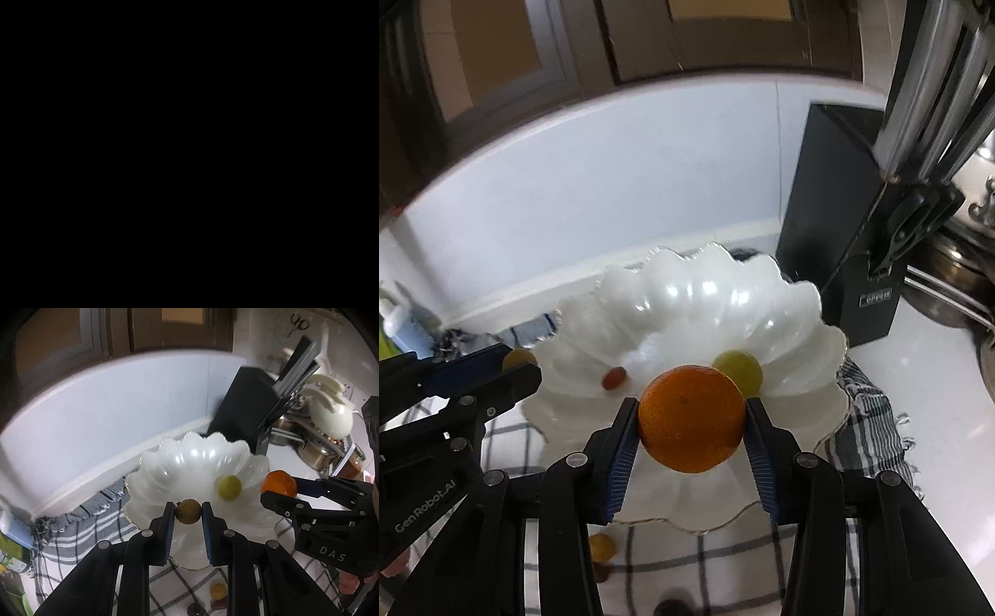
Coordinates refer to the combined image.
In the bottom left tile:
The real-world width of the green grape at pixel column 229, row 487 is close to 51 mm.
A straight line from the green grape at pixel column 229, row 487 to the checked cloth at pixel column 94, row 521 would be 285 mm long.
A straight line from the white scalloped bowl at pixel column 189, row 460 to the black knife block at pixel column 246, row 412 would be 166 mm long.
